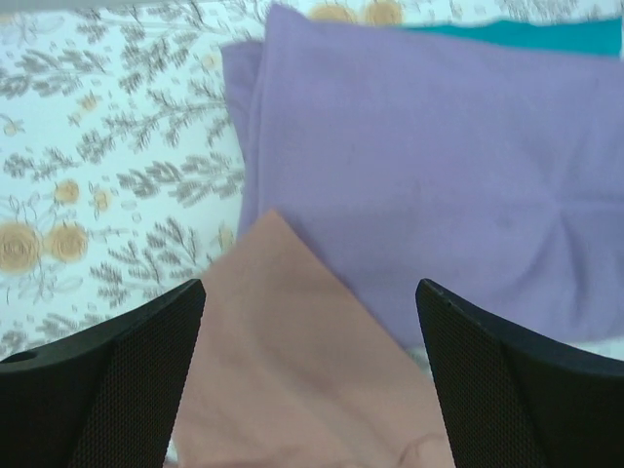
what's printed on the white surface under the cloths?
leafy sprigs and yellowish round flowers
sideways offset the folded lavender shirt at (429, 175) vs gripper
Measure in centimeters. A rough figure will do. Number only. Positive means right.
7
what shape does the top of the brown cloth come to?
a pointed corner
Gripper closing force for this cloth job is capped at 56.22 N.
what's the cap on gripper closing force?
The closing force is capped at 56.22 N.
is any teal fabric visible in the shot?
Yes, a strip of teal fabric shows near the top right.
